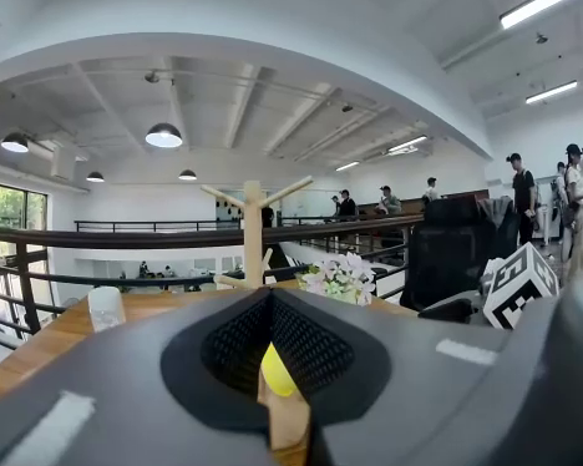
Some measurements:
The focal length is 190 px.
Question: Would you say the tree at pixel (252, 223) or point (189, 69) is farther from the camera? Reply in plain English.
Answer: point (189, 69)

Question: the depth at point (118, 158)? Reply in plain English.
Answer: I'd say 4.28 meters.

Question: Calculate the distance from point (118, 158) to the tree at pixel (252, 223). Reply in plain English.
Answer: Straight line: 7.25 meters.

Question: Compute the depth of point (207, 121) in camera coordinates. Reply in plain English.
Answer: 3.99 meters or so.

Question: Tell me how far into the scene point (380, 147) sits, measured from the camera. Reply in plain English.
Answer: I'd estimate 5.30 meters.

Question: 3.2 meters — is point (249, 122) closer than that to the camera? Yes or no?
Answer: No.

